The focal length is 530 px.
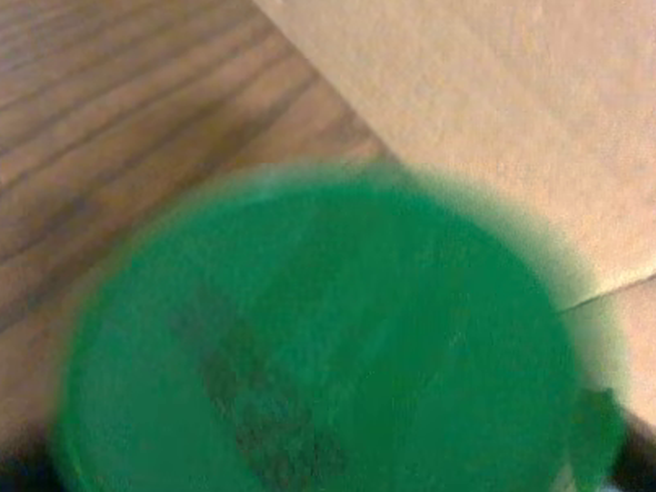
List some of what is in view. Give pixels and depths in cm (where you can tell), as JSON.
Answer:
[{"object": "blurred green round lid", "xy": [326, 360]}, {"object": "cardboard box", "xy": [601, 101], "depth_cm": 13.3}]

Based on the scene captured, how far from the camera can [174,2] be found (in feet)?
0.647

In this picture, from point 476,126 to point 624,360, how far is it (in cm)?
9.5

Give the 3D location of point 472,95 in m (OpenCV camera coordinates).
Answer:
(0.044, -0.046, 0.161)

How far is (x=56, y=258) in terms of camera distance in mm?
151

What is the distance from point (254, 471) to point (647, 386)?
0.163 meters

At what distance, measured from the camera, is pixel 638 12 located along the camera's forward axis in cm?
11.6

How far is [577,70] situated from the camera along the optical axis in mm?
133

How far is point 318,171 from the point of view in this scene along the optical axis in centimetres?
18.7

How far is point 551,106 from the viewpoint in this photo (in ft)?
0.473

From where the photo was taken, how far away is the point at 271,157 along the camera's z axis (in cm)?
18.4

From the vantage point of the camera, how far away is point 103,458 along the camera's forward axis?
0.214ft

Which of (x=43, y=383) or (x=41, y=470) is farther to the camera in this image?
(x=43, y=383)

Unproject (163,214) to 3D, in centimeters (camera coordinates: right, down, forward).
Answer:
(-5.1, -1.0, 16.5)

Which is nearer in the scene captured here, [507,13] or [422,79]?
[507,13]

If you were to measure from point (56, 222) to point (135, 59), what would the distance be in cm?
6.5

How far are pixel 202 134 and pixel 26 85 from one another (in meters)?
0.056

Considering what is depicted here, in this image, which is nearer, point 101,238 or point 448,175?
point 101,238
